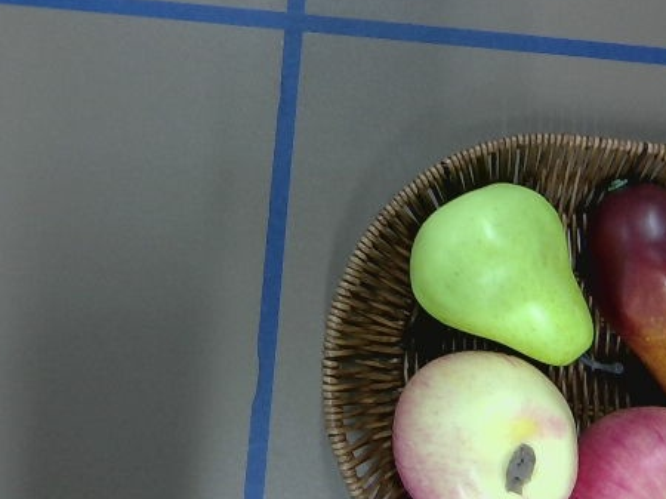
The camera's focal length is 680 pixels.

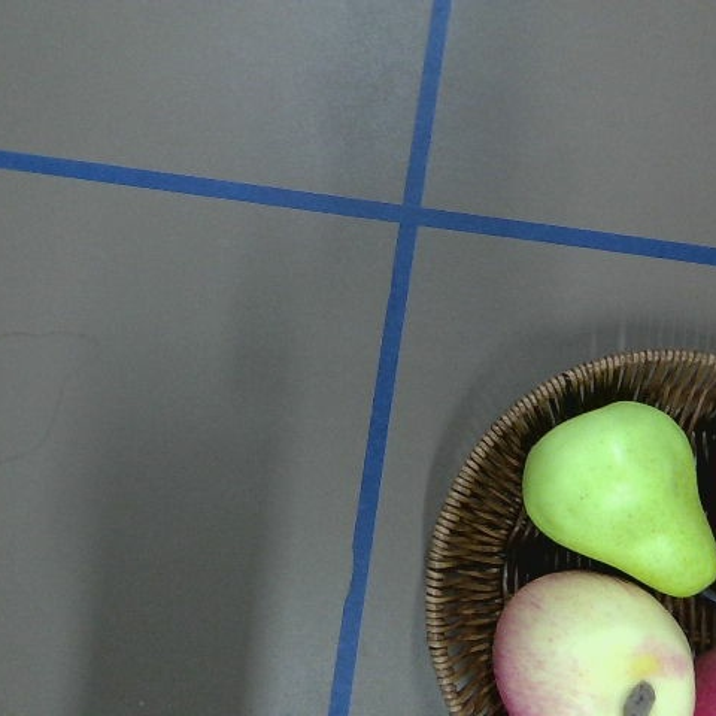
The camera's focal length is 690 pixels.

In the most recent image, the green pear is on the right.
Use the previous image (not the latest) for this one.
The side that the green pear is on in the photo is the right.
